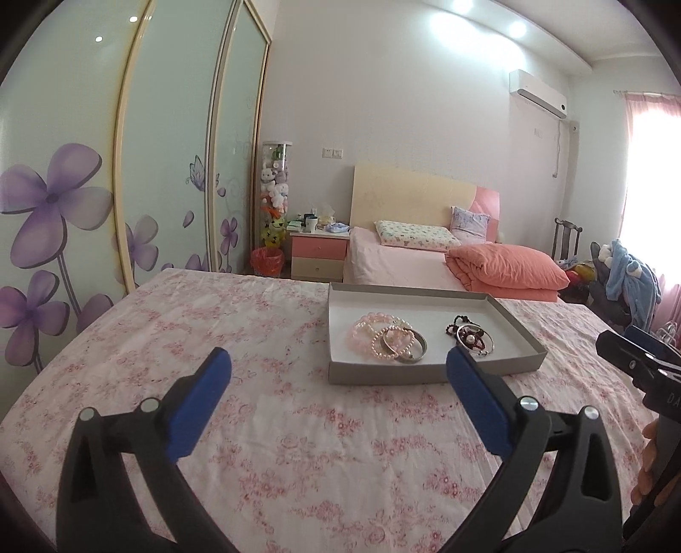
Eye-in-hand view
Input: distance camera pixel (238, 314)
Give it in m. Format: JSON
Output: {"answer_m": 0.39}
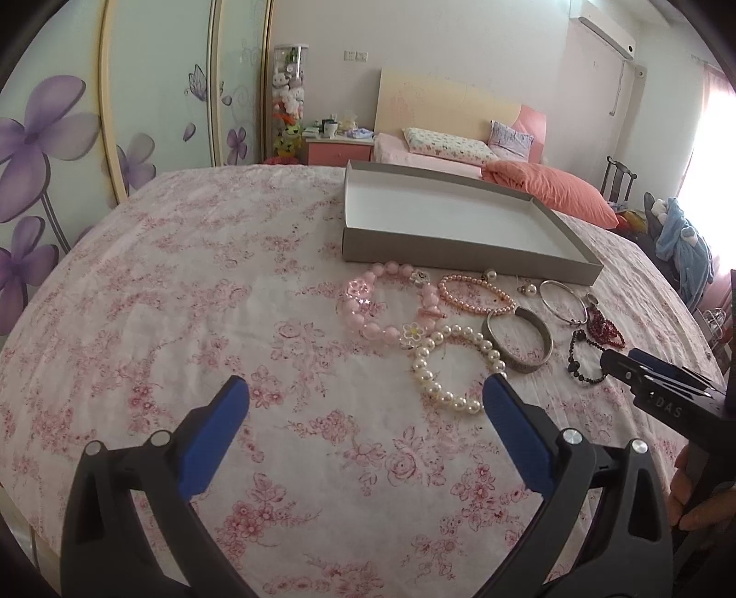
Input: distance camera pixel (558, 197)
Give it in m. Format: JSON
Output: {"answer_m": 1.04}
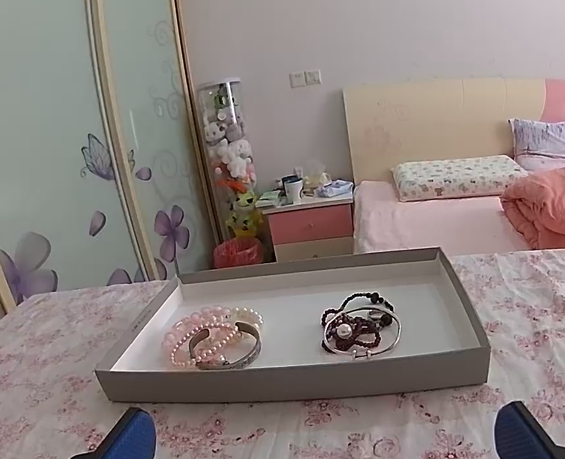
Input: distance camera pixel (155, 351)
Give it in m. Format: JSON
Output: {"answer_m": 0.40}
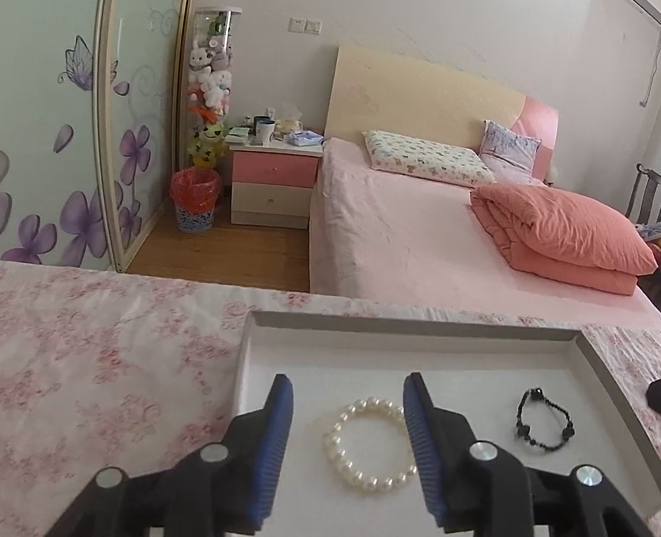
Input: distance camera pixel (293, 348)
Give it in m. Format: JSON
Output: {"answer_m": 0.27}
